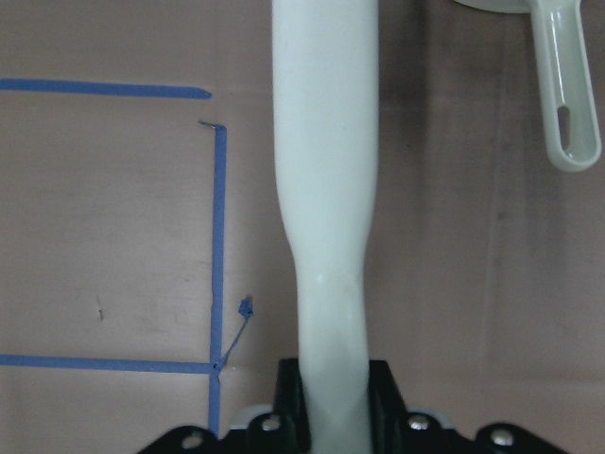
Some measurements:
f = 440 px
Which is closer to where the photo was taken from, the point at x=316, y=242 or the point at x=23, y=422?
point at x=316, y=242
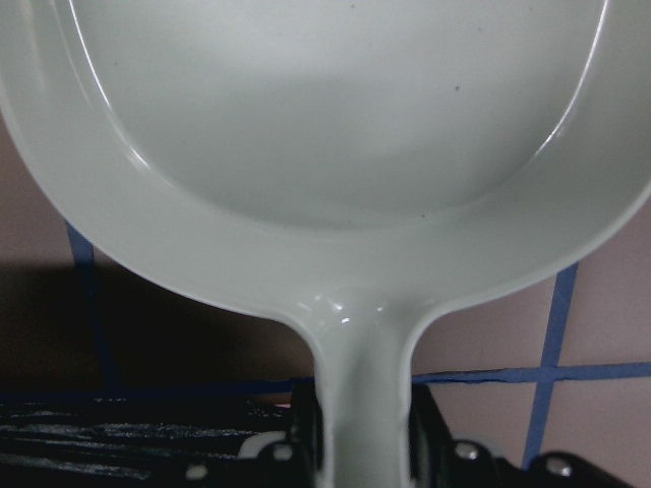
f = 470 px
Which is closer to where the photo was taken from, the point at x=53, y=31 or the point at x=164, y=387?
point at x=53, y=31
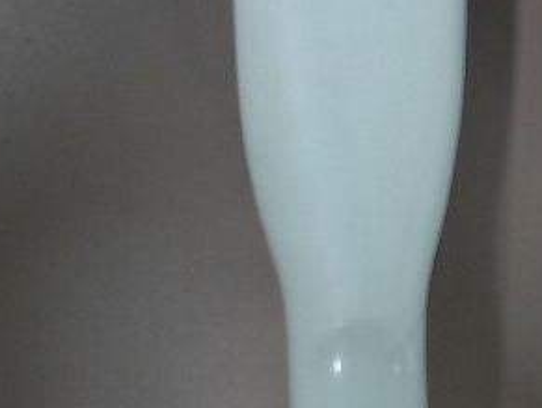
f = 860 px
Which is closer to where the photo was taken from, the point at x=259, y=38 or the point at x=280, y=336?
point at x=259, y=38
